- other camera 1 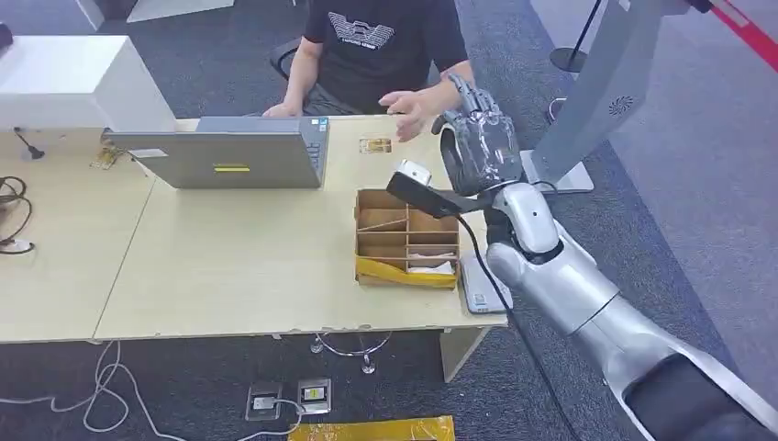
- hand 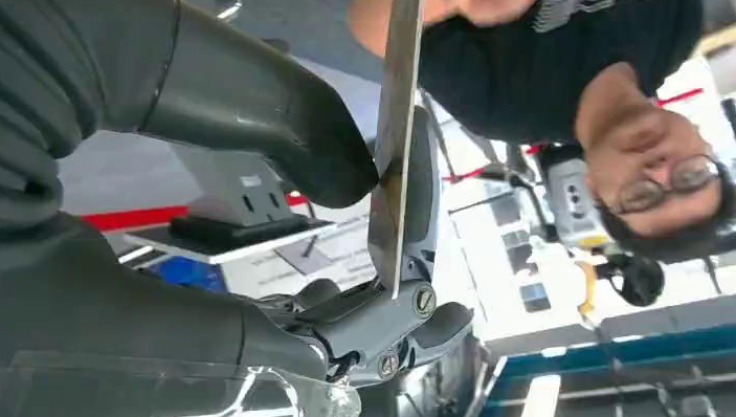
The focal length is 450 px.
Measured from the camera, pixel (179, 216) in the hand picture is 130 cm away.
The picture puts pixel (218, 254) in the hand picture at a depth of 104 cm.
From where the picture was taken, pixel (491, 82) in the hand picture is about 80 cm away.
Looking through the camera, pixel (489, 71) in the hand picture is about 80 cm away.
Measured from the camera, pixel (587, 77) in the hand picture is 77 cm away.
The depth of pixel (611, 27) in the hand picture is 75 cm.
